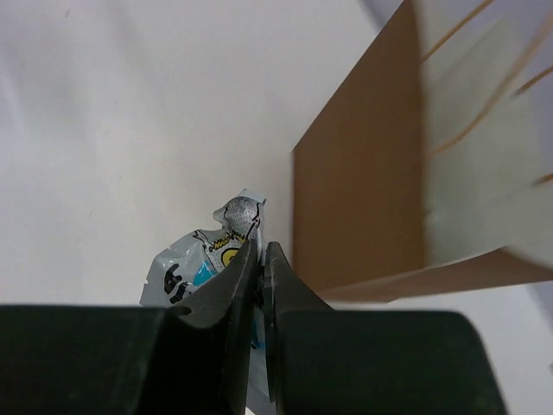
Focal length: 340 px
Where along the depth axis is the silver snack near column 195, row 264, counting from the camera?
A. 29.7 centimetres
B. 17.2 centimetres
B. 17.2 centimetres
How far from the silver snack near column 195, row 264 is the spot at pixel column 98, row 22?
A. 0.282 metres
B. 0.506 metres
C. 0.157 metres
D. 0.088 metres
B. 0.506 metres
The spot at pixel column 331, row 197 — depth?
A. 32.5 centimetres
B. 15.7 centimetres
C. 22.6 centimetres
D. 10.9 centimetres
A. 32.5 centimetres
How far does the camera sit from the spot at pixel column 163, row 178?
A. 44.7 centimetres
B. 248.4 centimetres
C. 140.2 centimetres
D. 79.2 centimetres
A. 44.7 centimetres
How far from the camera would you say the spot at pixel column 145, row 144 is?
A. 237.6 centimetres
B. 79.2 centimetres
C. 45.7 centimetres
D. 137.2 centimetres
C. 45.7 centimetres
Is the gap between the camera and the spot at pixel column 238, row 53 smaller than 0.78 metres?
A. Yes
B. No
A. Yes
